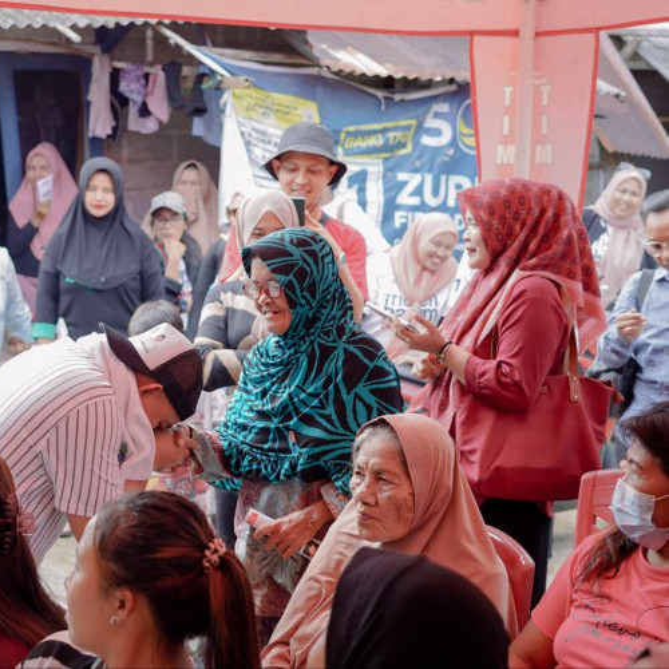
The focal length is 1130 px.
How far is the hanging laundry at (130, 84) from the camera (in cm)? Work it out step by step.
Opposite edges: (132, 63), (132, 103)
True span ≈ 29.7 cm
Apparent span = 103 - 63 = 40 px
Depth = focal length * true span / apparent span = 1130 * 29.7 / 40 = 839.0 cm
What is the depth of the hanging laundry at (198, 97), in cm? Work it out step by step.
Opposite edges: (198, 72), (198, 116)
True span ≈ 33.1 cm
Apparent span = 116 - 72 = 44 px
Depth = focal length * true span / apparent span = 1130 * 33.1 / 44 = 850.1 cm
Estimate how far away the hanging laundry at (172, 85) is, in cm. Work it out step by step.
Opposite edges: (172, 60), (176, 110)
True span ≈ 37.4 cm
Apparent span = sqrt((176 - 172)^2 + (110 - 60)^2) = 50 px
Depth = focal length * true span / apparent span = 1130 * 37.4 / 50 = 845.2 cm
